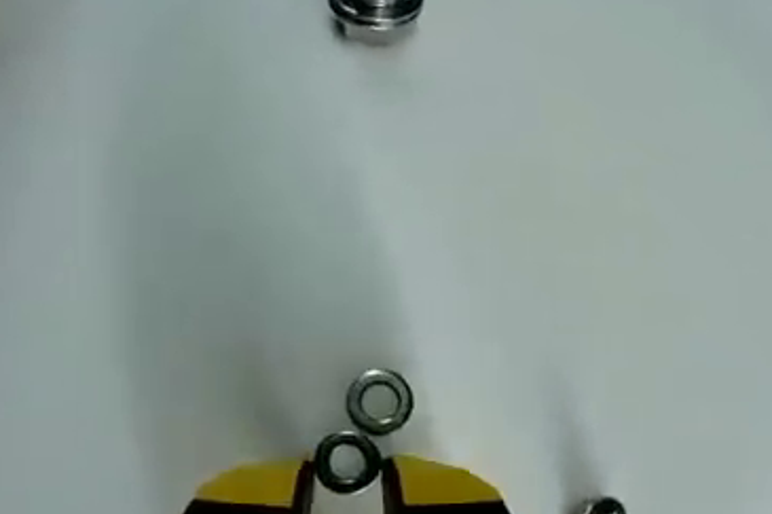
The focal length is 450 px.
Tell me the width of the small metal washer located at (x=377, y=377) in the real world. I need it in cm. No need to be exact.
-> 2 centimetres
Where along the depth axis is the small metal washer located at (x=377, y=377), counting from the camera?
(1) 28 centimetres (2) 60 centimetres (3) 13 centimetres (4) 6 centimetres
-> (3)
